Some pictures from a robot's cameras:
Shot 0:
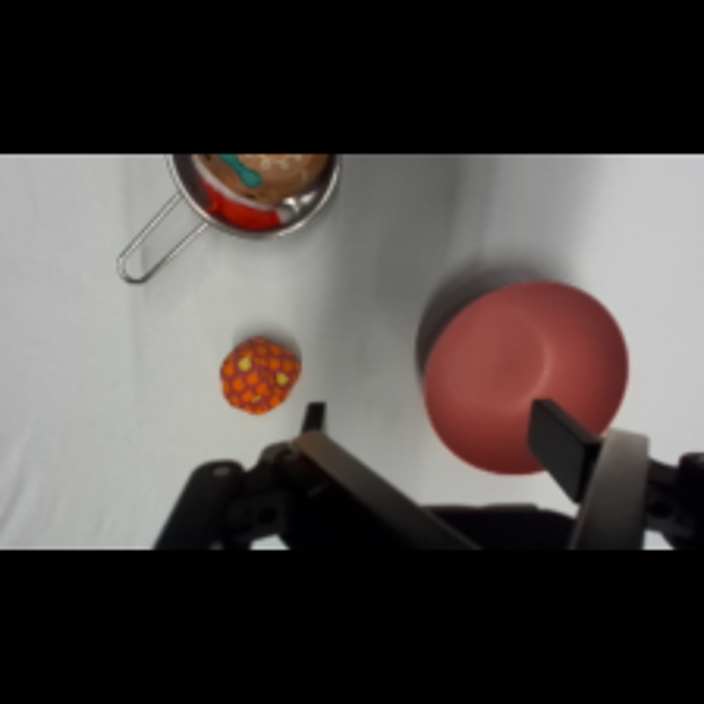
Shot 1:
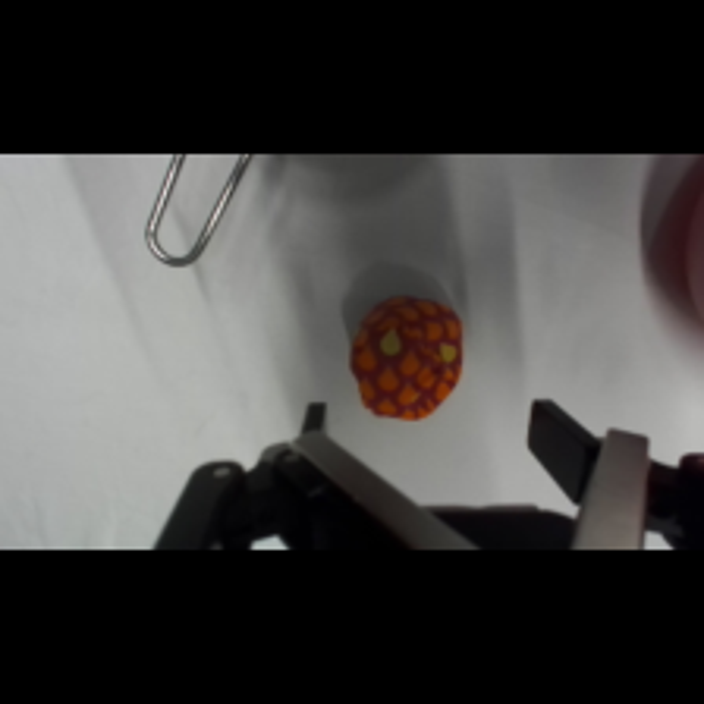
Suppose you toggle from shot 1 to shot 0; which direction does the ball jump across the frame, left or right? Left
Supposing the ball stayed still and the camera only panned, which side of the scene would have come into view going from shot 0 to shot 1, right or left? Left
